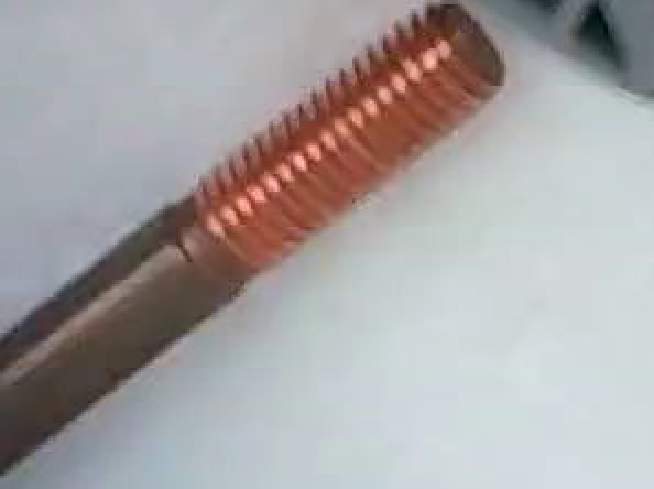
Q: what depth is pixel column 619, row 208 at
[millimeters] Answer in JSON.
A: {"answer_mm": 207}
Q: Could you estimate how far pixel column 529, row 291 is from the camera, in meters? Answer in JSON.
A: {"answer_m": 0.199}
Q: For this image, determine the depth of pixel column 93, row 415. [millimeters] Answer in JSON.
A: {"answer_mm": 187}
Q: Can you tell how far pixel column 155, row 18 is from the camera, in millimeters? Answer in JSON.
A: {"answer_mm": 219}
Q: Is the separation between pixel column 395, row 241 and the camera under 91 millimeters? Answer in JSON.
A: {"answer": false}
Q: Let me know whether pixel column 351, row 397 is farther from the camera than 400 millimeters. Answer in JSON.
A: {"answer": false}
